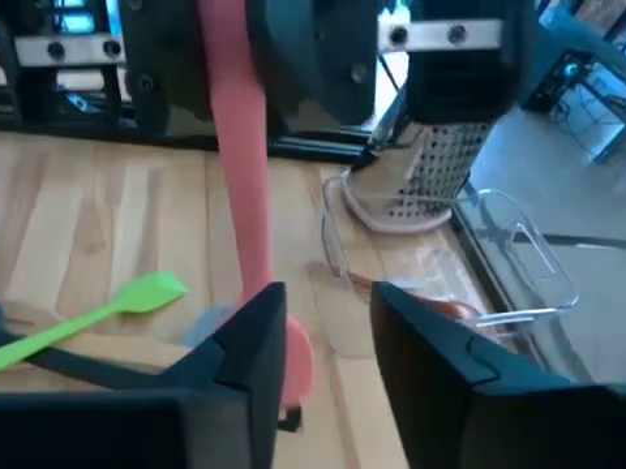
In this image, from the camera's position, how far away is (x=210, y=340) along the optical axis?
0.072 metres

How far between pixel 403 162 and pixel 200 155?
275 millimetres

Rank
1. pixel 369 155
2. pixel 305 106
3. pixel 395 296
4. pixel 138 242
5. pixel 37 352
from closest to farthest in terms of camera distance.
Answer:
pixel 395 296
pixel 305 106
pixel 37 352
pixel 138 242
pixel 369 155

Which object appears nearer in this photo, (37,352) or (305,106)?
(305,106)

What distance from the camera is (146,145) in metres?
0.561

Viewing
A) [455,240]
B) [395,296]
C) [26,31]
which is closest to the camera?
[395,296]

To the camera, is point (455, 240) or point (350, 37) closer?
point (350, 37)

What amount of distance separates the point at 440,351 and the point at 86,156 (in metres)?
0.552

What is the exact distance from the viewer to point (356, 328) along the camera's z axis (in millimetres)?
462

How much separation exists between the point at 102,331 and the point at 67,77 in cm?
27.6

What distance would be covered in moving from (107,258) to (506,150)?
2793mm

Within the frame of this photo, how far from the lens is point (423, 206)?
1.780 ft

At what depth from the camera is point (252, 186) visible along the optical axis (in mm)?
115

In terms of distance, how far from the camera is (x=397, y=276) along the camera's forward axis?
53.0 cm

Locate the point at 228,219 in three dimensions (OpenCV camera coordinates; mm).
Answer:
(-103, -18, 515)

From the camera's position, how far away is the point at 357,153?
64.6cm

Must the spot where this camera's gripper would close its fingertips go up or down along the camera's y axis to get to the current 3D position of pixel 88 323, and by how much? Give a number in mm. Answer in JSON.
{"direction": "down", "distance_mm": 60}

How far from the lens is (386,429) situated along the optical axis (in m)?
0.395

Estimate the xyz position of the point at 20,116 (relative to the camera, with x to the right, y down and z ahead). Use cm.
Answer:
(-10.8, -4.4, 15.1)

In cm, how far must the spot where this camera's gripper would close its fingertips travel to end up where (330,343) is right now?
34.3

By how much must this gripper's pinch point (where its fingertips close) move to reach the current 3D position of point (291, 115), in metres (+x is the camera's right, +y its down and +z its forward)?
(-0.013, -0.053, 0.016)

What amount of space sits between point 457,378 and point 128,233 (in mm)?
454

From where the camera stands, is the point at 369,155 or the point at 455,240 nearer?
the point at 369,155

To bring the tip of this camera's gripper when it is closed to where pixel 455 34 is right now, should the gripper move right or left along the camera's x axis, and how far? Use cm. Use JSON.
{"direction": "right", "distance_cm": 4.5}

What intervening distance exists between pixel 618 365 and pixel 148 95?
217.3cm

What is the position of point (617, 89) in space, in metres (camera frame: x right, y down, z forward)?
(2.121, -1.013, 3.008)

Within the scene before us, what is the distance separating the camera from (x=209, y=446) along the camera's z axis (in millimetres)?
38
